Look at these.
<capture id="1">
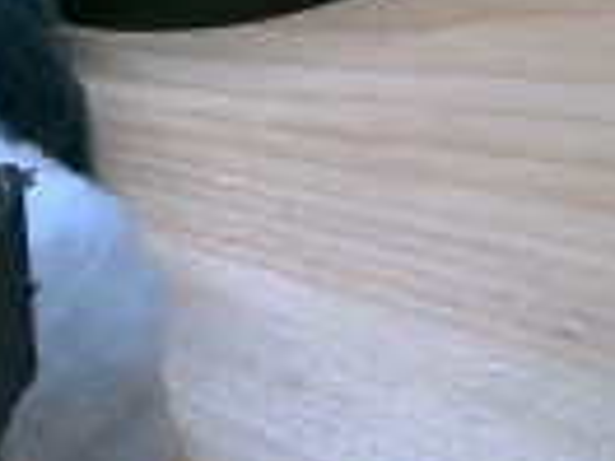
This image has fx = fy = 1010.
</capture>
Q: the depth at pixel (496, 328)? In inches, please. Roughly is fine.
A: around 6 inches
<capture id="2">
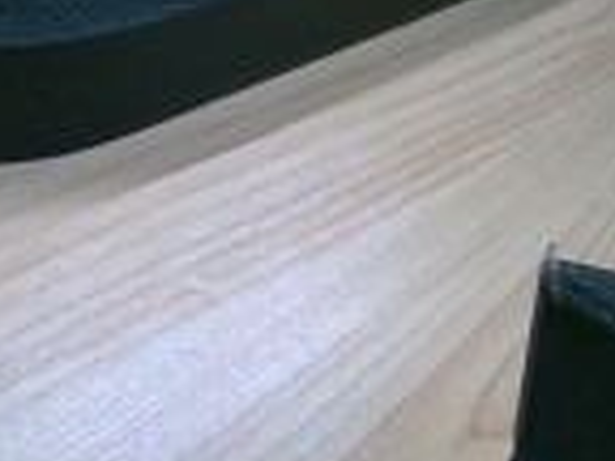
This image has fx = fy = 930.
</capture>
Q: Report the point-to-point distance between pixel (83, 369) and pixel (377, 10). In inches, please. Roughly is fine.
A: around 5 inches
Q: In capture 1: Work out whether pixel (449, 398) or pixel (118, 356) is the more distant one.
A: pixel (449, 398)
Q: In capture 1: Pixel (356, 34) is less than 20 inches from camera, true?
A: yes
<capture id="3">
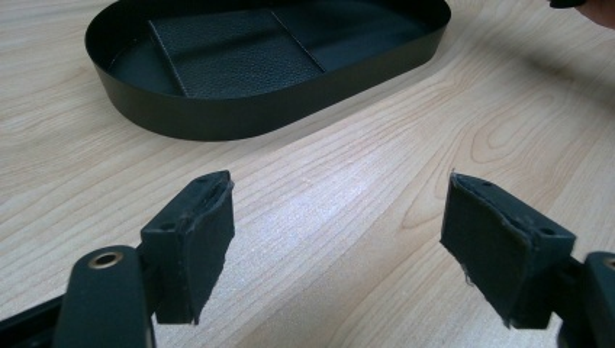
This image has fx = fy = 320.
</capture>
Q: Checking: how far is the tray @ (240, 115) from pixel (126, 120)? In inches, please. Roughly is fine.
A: around 3 inches
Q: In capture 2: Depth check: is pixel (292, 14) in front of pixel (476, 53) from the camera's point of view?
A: yes
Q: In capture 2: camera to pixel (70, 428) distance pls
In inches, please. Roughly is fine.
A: around 6 inches
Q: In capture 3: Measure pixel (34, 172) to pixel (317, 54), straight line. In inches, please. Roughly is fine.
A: around 8 inches
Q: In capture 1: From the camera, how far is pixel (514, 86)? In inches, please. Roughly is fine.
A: around 7 inches
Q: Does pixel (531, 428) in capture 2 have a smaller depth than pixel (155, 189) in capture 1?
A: yes
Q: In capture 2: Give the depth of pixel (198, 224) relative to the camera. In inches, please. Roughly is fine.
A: around 7 inches
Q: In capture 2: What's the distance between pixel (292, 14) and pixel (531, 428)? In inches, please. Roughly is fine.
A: around 5 inches
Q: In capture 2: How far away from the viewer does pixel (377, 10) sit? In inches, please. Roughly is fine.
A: around 9 inches
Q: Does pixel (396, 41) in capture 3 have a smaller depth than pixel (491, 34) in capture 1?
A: no
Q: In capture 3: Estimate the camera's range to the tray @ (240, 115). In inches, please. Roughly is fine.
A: around 7 inches
